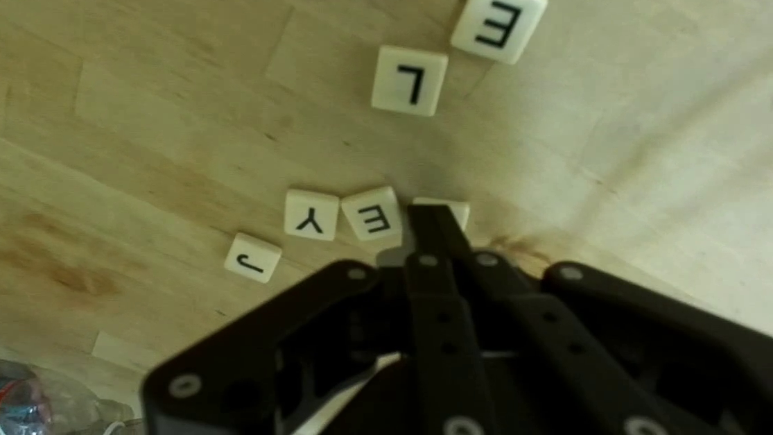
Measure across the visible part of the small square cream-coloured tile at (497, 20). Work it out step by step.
Actual size ~ 1.9 cm
Endpoints: (465, 6), (531, 35)
Size in the image = sqrt((531 - 465)**2 + (35 - 6)**2) = 72 px
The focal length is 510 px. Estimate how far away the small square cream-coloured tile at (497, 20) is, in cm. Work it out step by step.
Depth = focal length * actual size / size in the image = 510 * 1.9 / 72 = 13.5 cm
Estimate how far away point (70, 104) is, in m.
0.168
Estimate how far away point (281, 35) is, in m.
0.145
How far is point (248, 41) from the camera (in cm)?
14.7
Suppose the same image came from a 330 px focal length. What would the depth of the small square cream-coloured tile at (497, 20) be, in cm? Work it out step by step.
Depth = focal length * actual size / size in the image = 330 * 1.9 / 72 = 8.7 cm
